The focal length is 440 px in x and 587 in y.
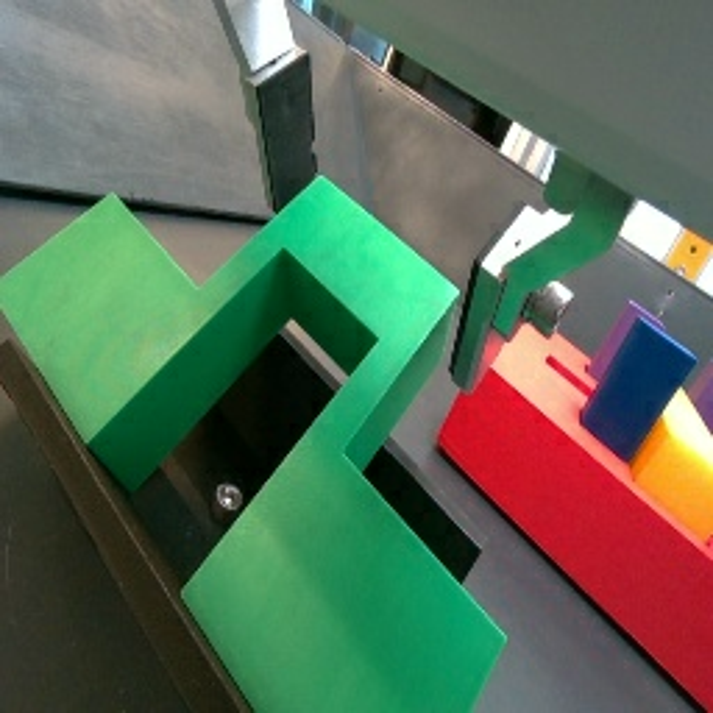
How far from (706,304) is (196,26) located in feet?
1.752

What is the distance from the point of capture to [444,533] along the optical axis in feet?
0.454

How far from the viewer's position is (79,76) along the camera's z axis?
271mm

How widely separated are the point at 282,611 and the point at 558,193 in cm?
9.2

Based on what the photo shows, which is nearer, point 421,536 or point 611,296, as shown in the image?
point 421,536

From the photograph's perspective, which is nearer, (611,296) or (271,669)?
(271,669)

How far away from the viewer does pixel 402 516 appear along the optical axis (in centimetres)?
14.5

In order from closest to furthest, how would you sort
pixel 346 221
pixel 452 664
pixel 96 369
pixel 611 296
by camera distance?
1. pixel 452 664
2. pixel 96 369
3. pixel 346 221
4. pixel 611 296

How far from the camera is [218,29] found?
38.6cm

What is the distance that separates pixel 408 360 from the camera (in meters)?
0.125

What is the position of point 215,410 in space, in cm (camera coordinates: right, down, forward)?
(-5.6, 1.7, 18.4)

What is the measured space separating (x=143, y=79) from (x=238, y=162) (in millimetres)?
91

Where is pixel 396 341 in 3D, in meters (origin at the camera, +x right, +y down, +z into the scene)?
(0.014, -0.003, 0.128)

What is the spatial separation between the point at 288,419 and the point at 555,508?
0.534ft

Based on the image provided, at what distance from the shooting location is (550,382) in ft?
0.948

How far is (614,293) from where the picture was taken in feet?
1.578

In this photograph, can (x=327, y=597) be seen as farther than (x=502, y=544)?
No

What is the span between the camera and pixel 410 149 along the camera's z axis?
0.576 m

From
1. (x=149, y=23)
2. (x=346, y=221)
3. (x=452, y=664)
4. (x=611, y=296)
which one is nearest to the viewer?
(x=452, y=664)

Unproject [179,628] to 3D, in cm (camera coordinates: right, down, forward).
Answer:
(-3.4, 4.0, 8.5)

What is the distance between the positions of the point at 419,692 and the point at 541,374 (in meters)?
0.238

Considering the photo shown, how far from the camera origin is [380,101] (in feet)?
1.947

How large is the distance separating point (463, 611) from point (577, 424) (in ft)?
0.633
